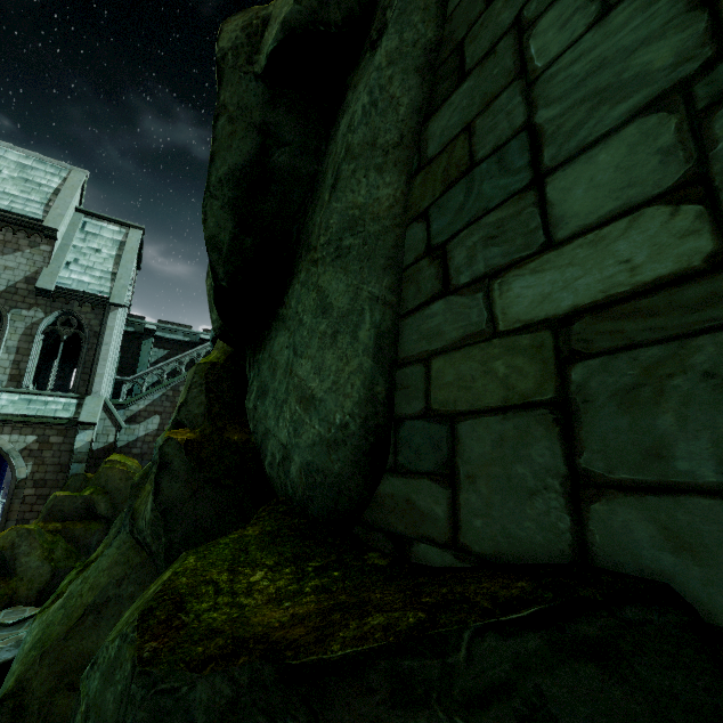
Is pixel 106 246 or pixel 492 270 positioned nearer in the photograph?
pixel 492 270

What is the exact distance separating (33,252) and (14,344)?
16.2 feet

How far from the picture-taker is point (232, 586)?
2315mm

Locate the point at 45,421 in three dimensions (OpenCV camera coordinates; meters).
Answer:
(-14.75, 2.79, 16.94)

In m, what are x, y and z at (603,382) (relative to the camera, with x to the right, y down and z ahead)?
(1.13, 0.10, 1.71)

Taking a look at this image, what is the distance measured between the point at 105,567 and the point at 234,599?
6648mm

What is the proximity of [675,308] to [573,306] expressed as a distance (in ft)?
1.42

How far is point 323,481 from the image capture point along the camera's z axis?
344 cm

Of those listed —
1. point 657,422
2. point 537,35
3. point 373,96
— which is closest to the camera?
point 657,422

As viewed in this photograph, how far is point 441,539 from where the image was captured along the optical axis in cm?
237

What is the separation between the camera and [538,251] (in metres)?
2.11

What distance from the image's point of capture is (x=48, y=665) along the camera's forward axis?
5.99 metres

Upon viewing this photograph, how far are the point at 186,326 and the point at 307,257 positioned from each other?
27.3m

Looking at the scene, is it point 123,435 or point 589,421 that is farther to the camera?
point 123,435

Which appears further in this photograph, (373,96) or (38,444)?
(38,444)

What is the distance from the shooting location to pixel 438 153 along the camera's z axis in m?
3.09

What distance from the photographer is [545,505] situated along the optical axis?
1.84 meters

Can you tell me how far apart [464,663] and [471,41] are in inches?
161

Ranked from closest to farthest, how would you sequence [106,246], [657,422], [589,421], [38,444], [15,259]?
[657,422] < [589,421] < [38,444] < [15,259] < [106,246]

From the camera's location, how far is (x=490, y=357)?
2280 mm

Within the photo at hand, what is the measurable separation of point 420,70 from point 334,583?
14.4 ft

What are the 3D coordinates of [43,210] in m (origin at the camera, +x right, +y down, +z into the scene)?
(-16.84, -8.00, 19.32)

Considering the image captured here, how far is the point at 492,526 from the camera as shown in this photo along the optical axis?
2079 millimetres
